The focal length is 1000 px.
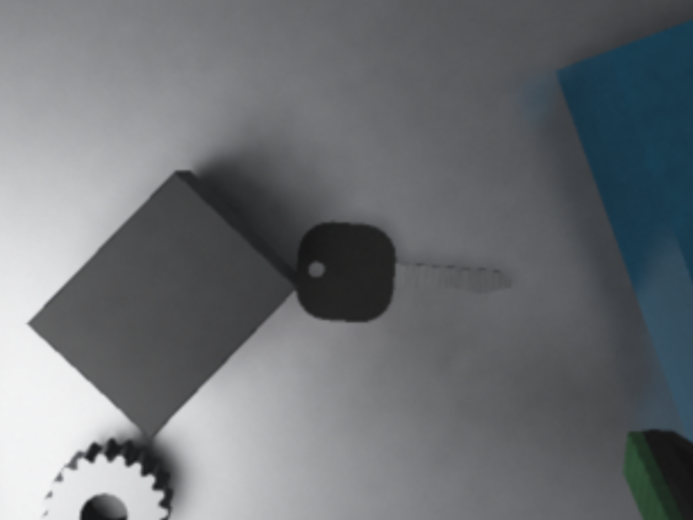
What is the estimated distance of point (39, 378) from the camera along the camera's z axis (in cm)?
25.4

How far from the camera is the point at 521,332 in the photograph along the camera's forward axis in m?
0.261

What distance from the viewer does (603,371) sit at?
0.866 ft

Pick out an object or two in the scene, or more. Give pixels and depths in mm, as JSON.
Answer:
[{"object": "key", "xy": [369, 273], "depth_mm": 254}, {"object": "block", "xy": [164, 303], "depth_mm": 219}]

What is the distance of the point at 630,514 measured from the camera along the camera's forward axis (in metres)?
0.268

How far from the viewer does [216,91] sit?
25.1 cm

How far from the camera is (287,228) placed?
10.04 inches
